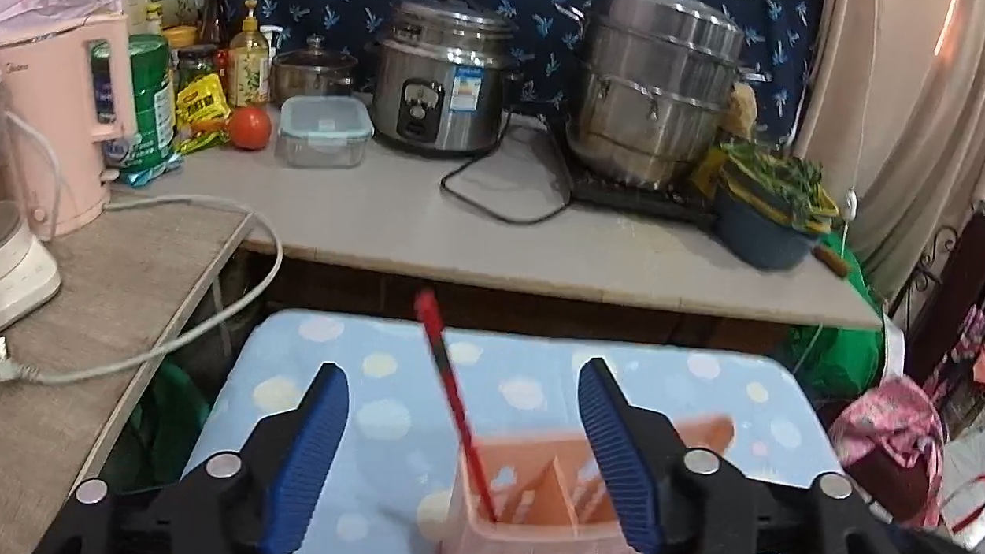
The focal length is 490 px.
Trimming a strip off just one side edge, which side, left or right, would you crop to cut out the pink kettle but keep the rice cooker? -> Left.
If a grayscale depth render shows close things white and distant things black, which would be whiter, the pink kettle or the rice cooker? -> The pink kettle.
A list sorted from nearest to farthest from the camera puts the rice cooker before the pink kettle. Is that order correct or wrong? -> Wrong.
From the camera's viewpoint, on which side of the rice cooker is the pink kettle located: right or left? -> Left.
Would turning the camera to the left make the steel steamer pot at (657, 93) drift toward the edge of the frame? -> Yes.
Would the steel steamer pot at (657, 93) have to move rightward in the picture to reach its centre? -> No.
